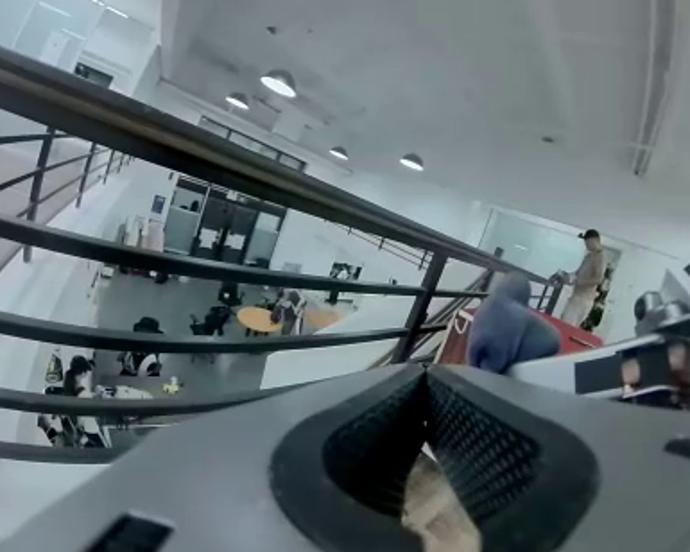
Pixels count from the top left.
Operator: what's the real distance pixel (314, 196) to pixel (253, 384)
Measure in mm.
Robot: 5618
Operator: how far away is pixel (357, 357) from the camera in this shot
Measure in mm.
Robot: 3532
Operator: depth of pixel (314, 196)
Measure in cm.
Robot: 63.6
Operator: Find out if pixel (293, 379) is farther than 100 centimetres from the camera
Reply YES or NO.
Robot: YES
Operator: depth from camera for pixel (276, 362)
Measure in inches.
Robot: 114.9
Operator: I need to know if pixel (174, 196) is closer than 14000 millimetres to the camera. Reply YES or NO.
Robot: YES
